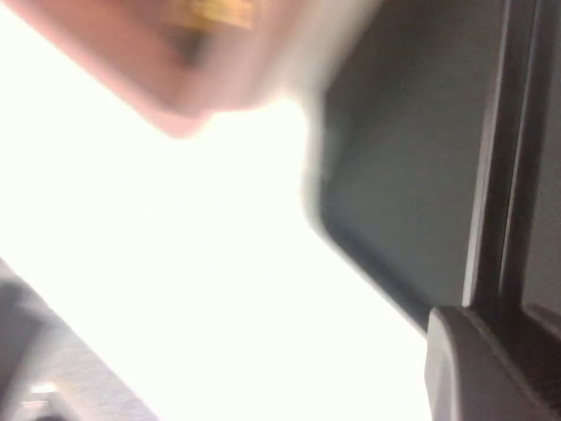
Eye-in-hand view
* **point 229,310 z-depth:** 15.5 inches.
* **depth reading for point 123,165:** 18.2 inches.
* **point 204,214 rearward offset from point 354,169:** 2.8 inches.
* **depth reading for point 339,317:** 13.6 inches.
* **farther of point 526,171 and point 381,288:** Point 381,288.
